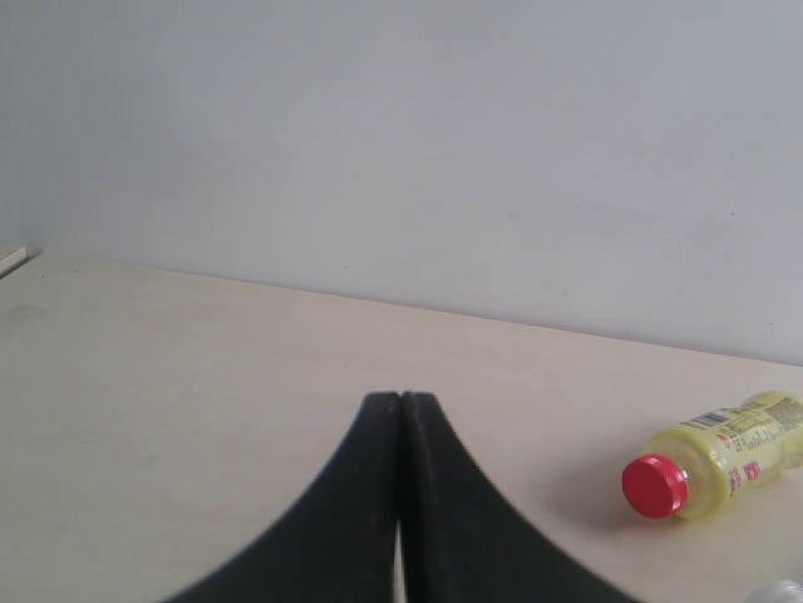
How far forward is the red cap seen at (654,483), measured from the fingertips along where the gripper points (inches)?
about 9.7 inches

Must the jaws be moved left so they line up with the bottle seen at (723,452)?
nope

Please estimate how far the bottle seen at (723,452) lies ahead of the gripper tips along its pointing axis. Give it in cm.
about 26.6 centimeters

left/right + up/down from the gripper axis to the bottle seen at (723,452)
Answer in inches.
8.9 inches to the right; 7.9 inches down

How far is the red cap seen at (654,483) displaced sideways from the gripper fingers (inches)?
6.8 inches to the right

